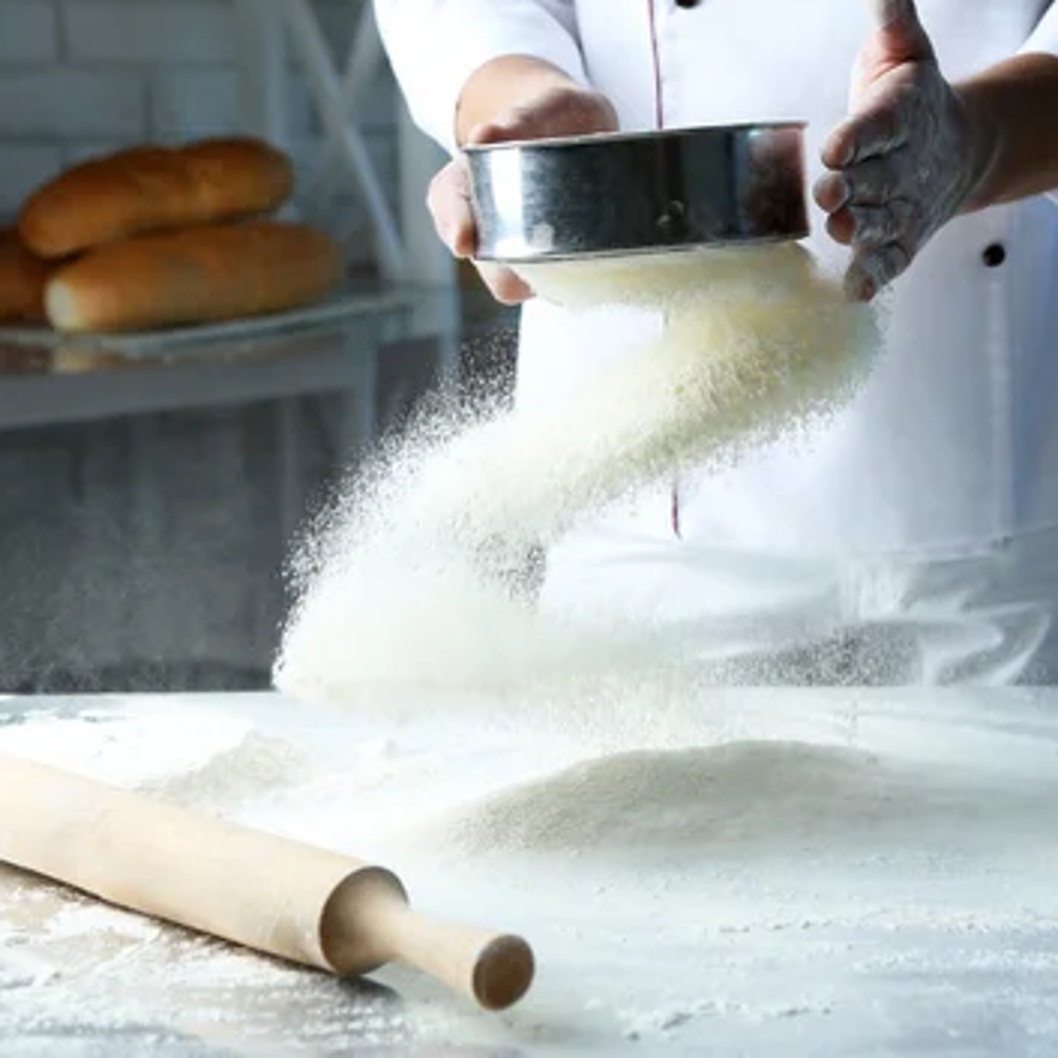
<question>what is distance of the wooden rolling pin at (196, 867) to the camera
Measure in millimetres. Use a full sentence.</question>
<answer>In camera coordinates, the wooden rolling pin at (196, 867) has a depth of 1702 millimetres.</answer>
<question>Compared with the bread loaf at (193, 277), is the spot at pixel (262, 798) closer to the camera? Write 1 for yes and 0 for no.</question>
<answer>1</answer>
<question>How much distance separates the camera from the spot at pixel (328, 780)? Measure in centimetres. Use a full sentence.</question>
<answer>The camera sees the spot at pixel (328, 780) at a depth of 198 centimetres.</answer>
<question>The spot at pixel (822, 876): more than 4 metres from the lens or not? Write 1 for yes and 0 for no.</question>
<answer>0</answer>
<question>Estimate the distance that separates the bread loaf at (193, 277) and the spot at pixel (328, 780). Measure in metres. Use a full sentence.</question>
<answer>The estimated distance from the spot at pixel (328, 780) to the bread loaf at (193, 277) is 1.36 metres.</answer>
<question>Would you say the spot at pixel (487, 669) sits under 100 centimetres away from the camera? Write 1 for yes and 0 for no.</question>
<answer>0</answer>
